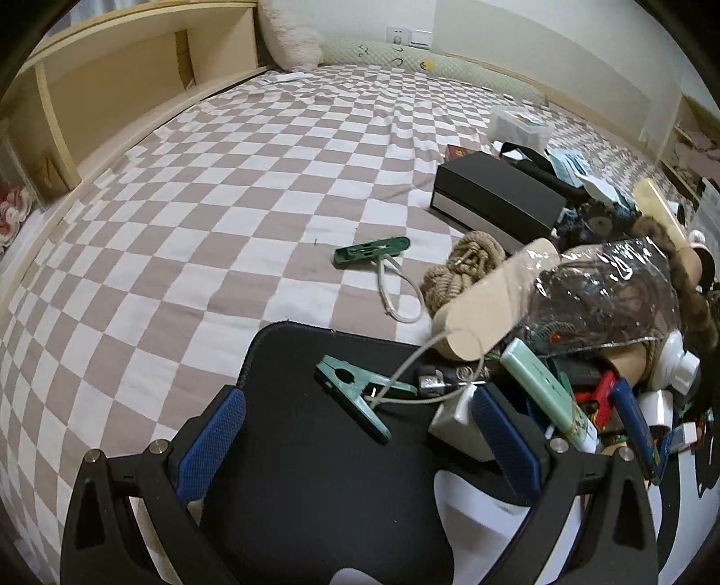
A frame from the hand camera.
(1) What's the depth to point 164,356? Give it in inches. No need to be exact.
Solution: about 5in
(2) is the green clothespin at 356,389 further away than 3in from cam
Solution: yes
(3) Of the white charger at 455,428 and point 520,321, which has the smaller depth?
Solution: the white charger at 455,428
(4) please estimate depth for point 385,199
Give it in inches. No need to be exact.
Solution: about 10in
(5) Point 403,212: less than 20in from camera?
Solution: yes
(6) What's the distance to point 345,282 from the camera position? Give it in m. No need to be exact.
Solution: about 0.18m
